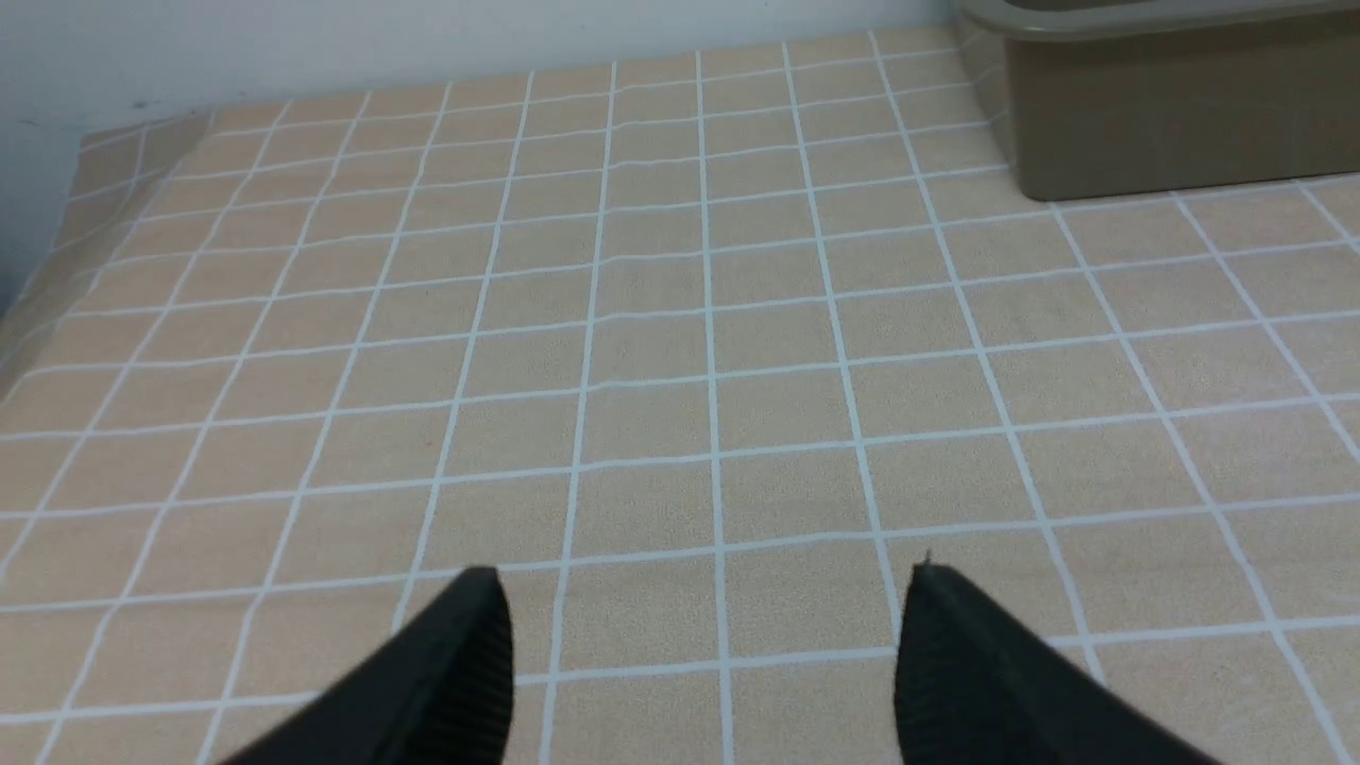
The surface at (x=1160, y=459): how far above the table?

0 millimeters

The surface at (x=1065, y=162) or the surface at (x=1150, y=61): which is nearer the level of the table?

The surface at (x=1065, y=162)

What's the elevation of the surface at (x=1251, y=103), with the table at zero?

45 millimeters

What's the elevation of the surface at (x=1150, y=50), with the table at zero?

74 millimeters

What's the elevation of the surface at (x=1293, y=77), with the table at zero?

56 millimeters

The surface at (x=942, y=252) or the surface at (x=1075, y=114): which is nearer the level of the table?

The surface at (x=942, y=252)

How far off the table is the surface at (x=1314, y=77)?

55 millimeters

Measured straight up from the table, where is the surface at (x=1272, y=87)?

52 millimeters

